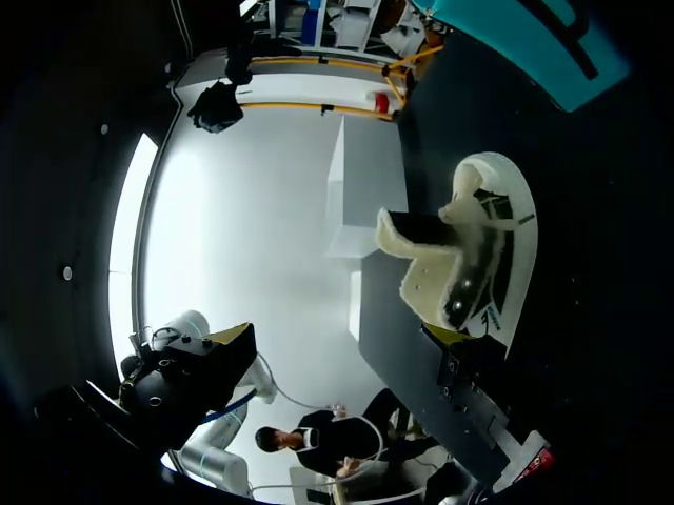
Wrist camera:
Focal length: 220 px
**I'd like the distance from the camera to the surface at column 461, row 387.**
about 61 mm

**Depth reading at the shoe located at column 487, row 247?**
about 155 mm

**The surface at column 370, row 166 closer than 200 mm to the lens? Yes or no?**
no

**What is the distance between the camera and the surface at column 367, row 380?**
about 1646 mm

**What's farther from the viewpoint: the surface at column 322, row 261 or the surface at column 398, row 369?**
the surface at column 322, row 261

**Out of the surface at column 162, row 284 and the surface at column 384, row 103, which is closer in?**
the surface at column 162, row 284

